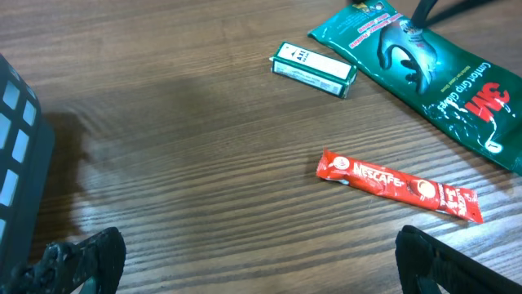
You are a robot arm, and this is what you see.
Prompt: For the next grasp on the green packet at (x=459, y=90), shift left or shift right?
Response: Should be right.

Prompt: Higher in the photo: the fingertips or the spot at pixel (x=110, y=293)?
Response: In the photo, the fingertips appear higher than the spot at pixel (x=110, y=293).

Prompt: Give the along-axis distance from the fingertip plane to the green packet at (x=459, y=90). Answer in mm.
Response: The green packet at (x=459, y=90): 230 millimeters.

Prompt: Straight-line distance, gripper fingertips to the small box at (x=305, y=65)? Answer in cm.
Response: Approximately 24.6 centimeters.

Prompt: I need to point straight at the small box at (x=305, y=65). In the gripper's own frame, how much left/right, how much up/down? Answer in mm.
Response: You'd move 49 millimeters right and 24 millimeters up.

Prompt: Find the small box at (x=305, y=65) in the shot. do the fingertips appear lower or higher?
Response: In the shot, the fingertips appear lower than the small box at (x=305, y=65).

